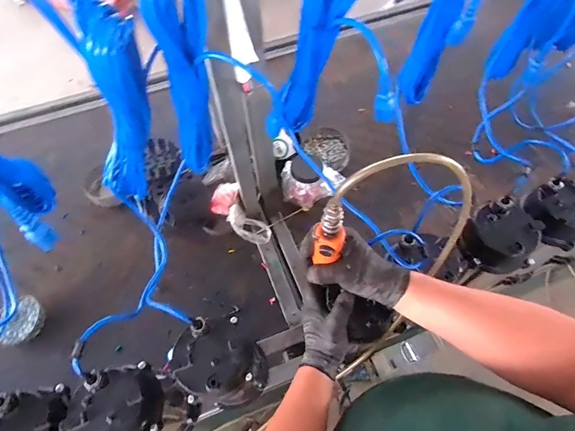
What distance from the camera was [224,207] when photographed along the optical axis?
2.854 feet

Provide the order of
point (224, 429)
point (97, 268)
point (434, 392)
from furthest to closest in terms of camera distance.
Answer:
point (224, 429)
point (97, 268)
point (434, 392)

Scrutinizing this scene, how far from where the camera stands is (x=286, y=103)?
0.619 m

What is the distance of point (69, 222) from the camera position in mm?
942

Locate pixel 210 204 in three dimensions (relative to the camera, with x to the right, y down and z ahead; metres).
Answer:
(-0.206, -0.028, 0.908)

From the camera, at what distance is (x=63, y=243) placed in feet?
2.985

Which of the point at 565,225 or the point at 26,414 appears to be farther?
the point at 565,225

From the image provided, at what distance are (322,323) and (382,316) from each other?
0.323ft

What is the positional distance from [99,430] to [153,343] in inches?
13.36

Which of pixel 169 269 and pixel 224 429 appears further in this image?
pixel 224 429

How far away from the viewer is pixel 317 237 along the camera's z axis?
1.408ft

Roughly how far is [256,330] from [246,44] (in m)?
0.665

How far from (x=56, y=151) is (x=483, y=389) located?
1626 mm

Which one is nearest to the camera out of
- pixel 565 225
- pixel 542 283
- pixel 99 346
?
pixel 565 225

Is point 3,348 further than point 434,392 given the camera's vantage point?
Yes

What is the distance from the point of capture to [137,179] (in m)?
0.583

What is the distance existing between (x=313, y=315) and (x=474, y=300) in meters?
0.228

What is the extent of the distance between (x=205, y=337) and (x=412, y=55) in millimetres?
613

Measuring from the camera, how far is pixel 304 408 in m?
0.475

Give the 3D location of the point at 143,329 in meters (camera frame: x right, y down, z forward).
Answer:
(-0.349, 0.276, 0.819)

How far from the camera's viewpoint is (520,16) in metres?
0.651

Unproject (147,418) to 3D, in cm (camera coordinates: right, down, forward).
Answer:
(-21.5, 31.2, 52.0)

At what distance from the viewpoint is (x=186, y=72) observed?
43.8cm
